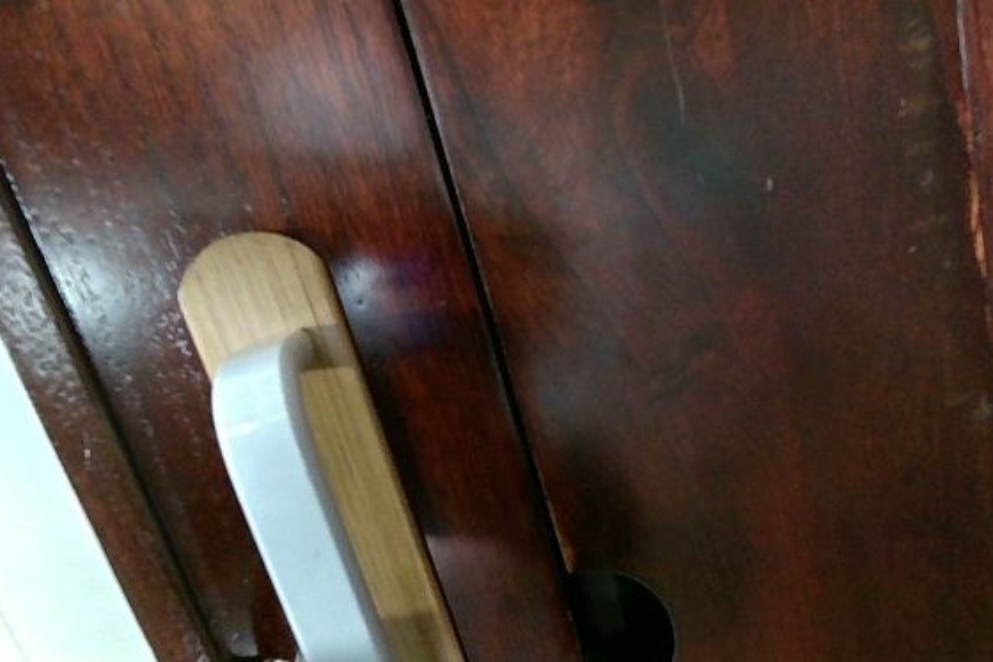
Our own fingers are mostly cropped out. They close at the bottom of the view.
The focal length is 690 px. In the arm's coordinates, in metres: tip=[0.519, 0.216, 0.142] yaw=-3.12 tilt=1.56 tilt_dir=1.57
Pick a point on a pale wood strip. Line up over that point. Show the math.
Pale wood strip: at (375, 519)
Spot straight below the gripper: (417, 642)
Offset right in the picture ≈ -0.036 m
Offset up in the picture ≈ 0.016 m
Picture right, in the arm's axes = (cos(yaw), sin(yaw)) = (cos(-3.12), sin(-3.12)) = (-1.000, -0.022)
Picture up, in the arm's axes = (-sin(yaw), cos(yaw)) = (0.022, -1.000)
Move = offset right × picture right + offset up × picture up = -0.036 × (-1.000, -0.022) + 0.016 × (0.022, -1.000) = (0.036, -0.015) m
Goal = tip + move = (0.519, 0.216) + (0.036, -0.015) = (0.555, 0.201) m
Length of the move = √(0.036² + (-0.015)²) = 0.039 m
Lined up before moving (within 0.02 m)? 0.039 ≥ 0.02, so no
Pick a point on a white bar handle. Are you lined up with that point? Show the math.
White bar handle: at (321, 591)
Spot straight below the gripper: (417, 642)
Offset right in the picture ≈ -0.032 m
Offset up in the picture ≈ 0.042 m
Picture right, in the arm's axes = (cos(yaw), sin(yaw)) = (cos(-3.12), sin(-3.12)) = (-1.000, -0.022)
Picture up, in the arm's axes = (-sin(yaw), cos(yaw)) = (0.022, -1.000)
Move = offset right × picture right + offset up × picture up = -0.032 × (-1.000, -0.022) + 0.042 × (0.022, -1.000) = (0.033, -0.041) m
Goal = tip + move = (0.519, 0.216) + (0.033, -0.041) = (0.552, 0.175) m
Length of the move = √(0.033² + (-0.041)²) = 0.053 m
Lined up (within 0.02 m)? 0.053 ≥ 0.02, so no
